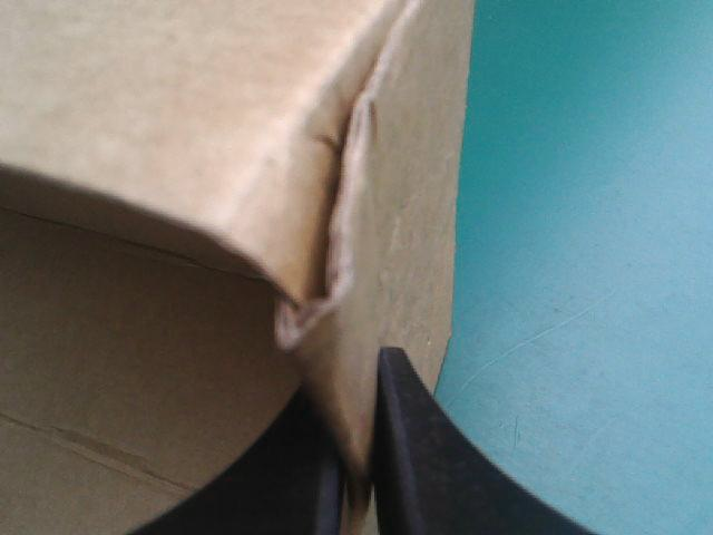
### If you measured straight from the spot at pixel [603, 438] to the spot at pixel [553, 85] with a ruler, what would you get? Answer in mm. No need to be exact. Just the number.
191

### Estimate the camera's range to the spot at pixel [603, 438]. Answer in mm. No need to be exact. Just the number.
214

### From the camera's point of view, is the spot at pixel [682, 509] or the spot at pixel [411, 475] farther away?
spot at pixel [682, 509]

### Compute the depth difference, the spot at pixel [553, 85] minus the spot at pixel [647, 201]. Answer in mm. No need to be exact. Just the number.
47

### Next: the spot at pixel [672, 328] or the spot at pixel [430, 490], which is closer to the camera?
spot at pixel [430, 490]

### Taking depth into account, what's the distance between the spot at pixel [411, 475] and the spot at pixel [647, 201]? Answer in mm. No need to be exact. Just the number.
238

